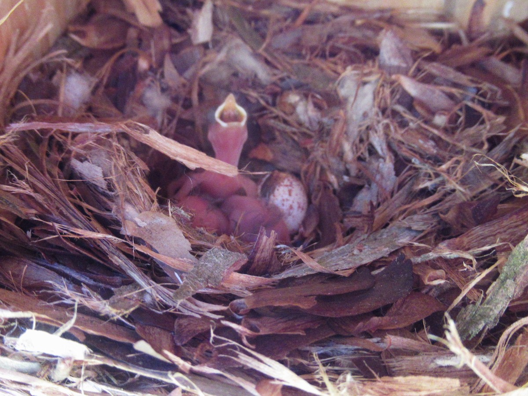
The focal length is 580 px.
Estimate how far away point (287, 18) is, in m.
0.211
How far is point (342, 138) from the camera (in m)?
0.193
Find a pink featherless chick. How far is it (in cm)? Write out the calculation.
Location: (226, 187)
Edge pixels: (218, 107), (242, 239)
Size in the image = sqrt((242 - 218)^2 + (239 - 107)^2) = 134 px
Real size: about 4.1 cm
Depth = focal length * real size / size in the image = 580 * 4.1 / 134 = 17.7 cm
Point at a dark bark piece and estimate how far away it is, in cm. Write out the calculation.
Location: (306, 291)
Edge pixels: (231, 306), (374, 279)
Size in the image = sqrt((374 - 231)^2 + (306 - 279)^2) = 146 px
Real size: about 3.6 cm
Depth = focal length * real size / size in the image = 580 * 3.6 / 146 = 14.3 cm
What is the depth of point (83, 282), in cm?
14.8
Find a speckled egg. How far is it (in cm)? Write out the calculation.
Location: (286, 197)
Edge pixels: (271, 173), (300, 224)
Size in the image = sqrt((300 - 271)^2 + (224 - 173)^2) = 59 px
Real size: about 1.9 cm
Depth = focal length * real size / size in the image = 580 * 1.9 / 59 = 18.7 cm
